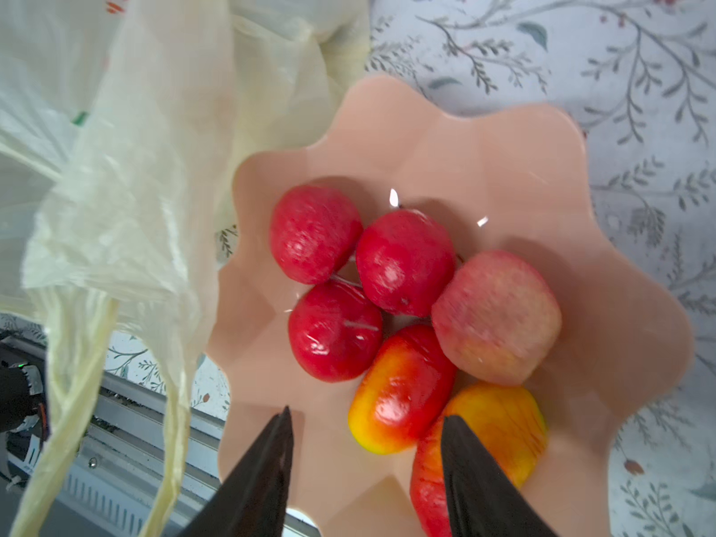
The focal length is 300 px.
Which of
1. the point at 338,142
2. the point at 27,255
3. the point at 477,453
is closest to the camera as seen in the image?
the point at 477,453

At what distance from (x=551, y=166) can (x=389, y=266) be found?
3.56 inches

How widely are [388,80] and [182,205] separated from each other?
0.12 meters

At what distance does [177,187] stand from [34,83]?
0.276 feet

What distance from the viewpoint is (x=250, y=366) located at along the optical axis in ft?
0.71

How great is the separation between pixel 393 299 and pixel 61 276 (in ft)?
0.47

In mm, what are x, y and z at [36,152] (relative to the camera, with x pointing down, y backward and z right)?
(-51, -146, -151)

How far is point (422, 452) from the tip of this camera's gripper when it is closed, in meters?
0.07

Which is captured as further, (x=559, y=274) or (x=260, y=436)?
(x=559, y=274)

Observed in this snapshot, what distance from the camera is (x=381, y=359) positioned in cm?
18.2

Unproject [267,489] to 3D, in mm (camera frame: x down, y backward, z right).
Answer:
(52, -78, -23)

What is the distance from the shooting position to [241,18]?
17.9 cm

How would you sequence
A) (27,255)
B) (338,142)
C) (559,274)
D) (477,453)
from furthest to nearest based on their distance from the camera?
1. (338,142)
2. (559,274)
3. (27,255)
4. (477,453)

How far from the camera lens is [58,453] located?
0.13m

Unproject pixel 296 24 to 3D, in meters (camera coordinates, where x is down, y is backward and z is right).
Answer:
(-0.147, -0.192, -0.039)

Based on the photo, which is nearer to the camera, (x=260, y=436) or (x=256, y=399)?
(x=260, y=436)

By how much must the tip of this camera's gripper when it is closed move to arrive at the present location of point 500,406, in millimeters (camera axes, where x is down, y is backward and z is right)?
(12, -47, 65)

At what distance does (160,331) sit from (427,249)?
0.451 ft

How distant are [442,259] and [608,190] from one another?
115 mm

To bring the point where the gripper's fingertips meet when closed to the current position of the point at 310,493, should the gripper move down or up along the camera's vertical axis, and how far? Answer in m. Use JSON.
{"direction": "down", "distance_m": 0.075}

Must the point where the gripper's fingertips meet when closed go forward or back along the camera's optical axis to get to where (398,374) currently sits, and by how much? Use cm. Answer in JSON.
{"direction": "forward", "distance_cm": 7.6}

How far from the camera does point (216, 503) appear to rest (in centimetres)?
6.4

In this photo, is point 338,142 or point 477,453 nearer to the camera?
point 477,453

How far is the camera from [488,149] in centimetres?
15.9

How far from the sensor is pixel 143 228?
0.415 ft

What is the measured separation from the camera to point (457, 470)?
0.08 metres

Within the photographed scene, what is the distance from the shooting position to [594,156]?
182 millimetres
